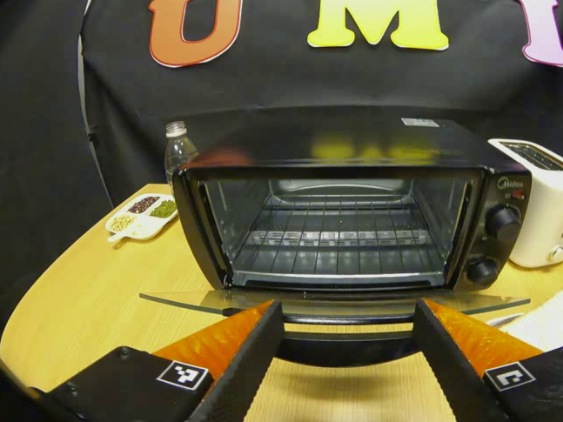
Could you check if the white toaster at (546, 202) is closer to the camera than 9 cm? No.
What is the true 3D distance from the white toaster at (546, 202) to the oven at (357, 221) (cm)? ~25.6 cm.
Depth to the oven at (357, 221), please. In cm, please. ~37.6 cm.
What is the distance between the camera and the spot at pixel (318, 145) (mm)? ~250 mm.
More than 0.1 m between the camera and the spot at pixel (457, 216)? Yes.
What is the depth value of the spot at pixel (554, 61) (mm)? ~333 mm.
